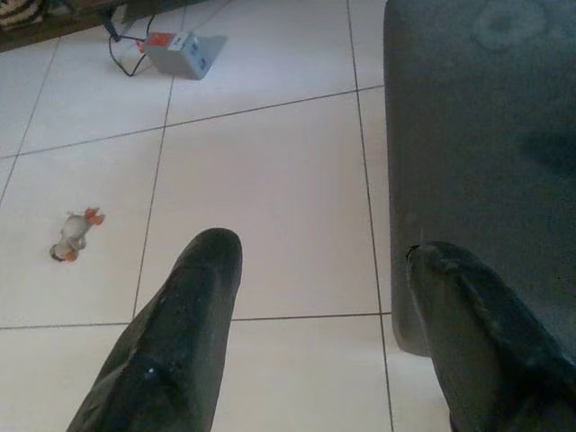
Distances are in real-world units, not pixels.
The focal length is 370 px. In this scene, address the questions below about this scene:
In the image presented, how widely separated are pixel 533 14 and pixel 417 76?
0.159 m

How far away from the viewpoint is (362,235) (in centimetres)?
81.5

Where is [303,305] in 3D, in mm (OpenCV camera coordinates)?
(37, 197, 790)

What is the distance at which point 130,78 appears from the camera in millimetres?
1256

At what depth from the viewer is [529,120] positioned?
40.1cm

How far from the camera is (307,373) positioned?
2.406 ft

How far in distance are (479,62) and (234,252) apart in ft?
1.588

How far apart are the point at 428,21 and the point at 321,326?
1.923 ft

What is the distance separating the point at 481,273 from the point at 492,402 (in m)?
0.025

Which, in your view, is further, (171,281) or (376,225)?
(376,225)

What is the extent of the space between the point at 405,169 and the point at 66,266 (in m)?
0.966

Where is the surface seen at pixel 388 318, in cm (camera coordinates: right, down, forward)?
(20.6, 20.8, 73.0)

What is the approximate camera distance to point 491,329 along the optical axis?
0.206 ft

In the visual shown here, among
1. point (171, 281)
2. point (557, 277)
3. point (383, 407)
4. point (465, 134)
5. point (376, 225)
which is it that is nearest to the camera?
point (171, 281)

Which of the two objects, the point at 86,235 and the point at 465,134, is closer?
the point at 465,134

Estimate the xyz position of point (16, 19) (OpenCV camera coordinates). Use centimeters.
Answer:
(-110.8, -80.8, 149.2)

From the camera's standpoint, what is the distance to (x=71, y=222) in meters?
1.021

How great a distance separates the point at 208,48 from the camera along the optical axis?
3.945 ft

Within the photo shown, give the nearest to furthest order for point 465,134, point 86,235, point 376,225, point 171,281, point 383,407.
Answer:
1. point 171,281
2. point 465,134
3. point 383,407
4. point 376,225
5. point 86,235

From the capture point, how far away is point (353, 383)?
704 millimetres

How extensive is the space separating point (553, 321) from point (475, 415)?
0.350 meters

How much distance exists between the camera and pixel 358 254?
80.2 cm
